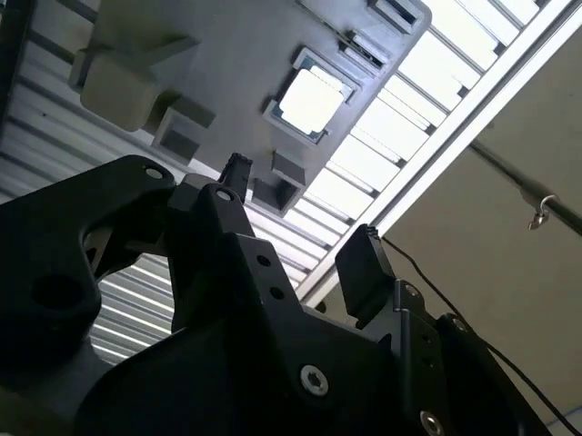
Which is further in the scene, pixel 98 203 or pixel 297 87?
pixel 297 87

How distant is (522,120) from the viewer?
1155mm

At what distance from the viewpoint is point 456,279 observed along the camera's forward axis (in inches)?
58.20

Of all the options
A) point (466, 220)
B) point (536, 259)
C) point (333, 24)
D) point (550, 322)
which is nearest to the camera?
point (333, 24)

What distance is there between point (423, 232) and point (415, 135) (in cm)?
110.5

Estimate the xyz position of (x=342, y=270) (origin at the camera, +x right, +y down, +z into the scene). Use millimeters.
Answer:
(21, 22, 148)

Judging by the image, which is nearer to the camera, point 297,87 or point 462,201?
point 297,87

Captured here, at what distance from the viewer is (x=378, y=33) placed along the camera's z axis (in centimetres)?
27.8

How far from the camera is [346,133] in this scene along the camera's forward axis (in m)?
0.32

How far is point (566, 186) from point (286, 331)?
5.138ft

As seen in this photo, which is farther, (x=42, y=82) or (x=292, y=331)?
(x=42, y=82)

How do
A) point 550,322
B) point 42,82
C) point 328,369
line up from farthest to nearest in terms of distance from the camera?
1. point 550,322
2. point 42,82
3. point 328,369

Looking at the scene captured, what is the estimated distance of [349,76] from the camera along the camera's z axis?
0.29 metres

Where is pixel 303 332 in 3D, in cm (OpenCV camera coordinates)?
(0.3, 2.3, 7.0)

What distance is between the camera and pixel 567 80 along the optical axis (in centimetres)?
109.5

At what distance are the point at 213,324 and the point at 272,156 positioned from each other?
268mm

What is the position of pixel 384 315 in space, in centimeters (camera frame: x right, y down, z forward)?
(2.8, 2.9, 10.7)

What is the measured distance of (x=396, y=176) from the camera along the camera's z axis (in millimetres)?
352

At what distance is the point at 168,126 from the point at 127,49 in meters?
0.07

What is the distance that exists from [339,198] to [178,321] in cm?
28.7

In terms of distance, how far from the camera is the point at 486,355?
100mm

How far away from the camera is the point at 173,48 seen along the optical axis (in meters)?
0.24

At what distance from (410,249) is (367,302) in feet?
4.43
